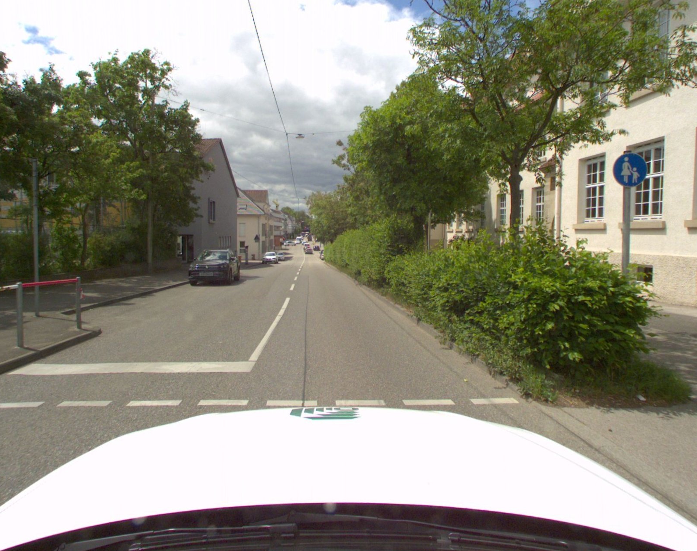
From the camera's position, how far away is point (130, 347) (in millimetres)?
6459

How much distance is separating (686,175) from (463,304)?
9453 millimetres

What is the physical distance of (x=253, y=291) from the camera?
15.1 meters

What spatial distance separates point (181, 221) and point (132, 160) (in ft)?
28.1

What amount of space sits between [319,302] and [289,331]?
451cm

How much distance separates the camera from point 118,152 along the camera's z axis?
20.7m

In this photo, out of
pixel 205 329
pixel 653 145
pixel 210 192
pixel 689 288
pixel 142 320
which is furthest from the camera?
pixel 210 192

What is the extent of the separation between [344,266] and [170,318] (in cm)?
1961

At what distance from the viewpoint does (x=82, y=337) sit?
7.09 metres

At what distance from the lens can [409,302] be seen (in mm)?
10896

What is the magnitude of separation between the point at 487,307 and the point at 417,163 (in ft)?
22.1

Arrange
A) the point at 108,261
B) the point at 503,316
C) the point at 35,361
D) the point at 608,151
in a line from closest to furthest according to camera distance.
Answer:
the point at 503,316, the point at 35,361, the point at 608,151, the point at 108,261

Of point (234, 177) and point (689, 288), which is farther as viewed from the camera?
point (234, 177)

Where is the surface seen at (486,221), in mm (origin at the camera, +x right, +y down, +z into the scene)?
(10613, -4284, 33630)

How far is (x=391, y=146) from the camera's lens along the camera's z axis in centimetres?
1184

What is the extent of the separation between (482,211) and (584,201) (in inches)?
494

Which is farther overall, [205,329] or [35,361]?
[205,329]

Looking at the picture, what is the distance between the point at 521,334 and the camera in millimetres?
4948

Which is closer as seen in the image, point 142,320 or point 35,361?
point 35,361

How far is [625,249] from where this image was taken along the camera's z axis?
46.8 ft

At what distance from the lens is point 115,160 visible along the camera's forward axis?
69.6 ft

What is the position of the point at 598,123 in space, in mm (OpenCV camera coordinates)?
(4588, -2785, 7980)

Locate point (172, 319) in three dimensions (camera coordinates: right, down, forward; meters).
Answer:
(-3.91, 0.96, 9.10)
